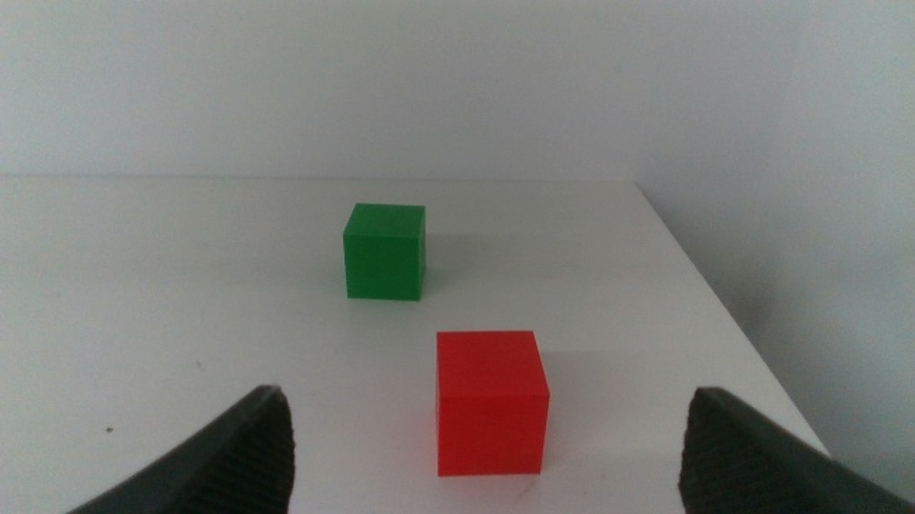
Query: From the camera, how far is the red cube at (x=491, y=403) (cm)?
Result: Approx. 28.6 cm
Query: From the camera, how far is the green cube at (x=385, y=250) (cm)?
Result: Approx. 42.8 cm
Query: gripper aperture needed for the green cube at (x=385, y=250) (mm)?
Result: Approx. 55 mm
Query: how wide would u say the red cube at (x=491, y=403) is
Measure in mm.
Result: Approx. 50 mm
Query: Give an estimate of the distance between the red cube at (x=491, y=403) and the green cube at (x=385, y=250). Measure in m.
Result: Approx. 0.169 m
